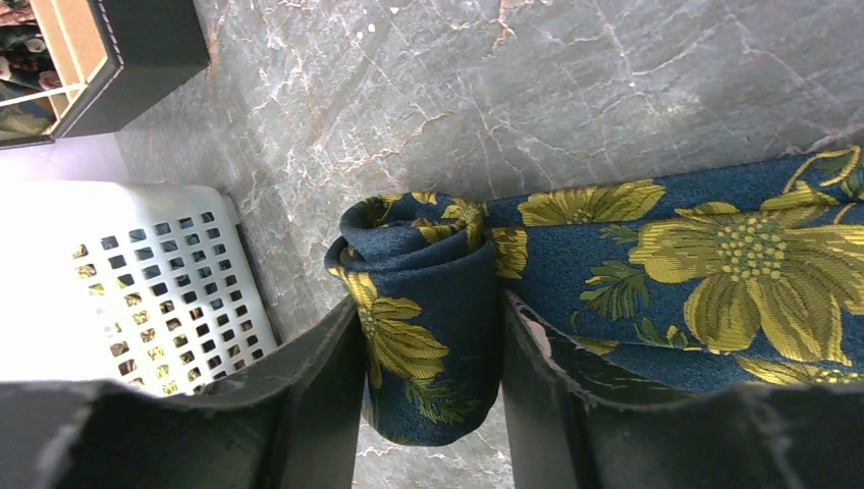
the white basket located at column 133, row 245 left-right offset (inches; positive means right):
-6.3
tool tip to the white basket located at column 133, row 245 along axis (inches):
2.7
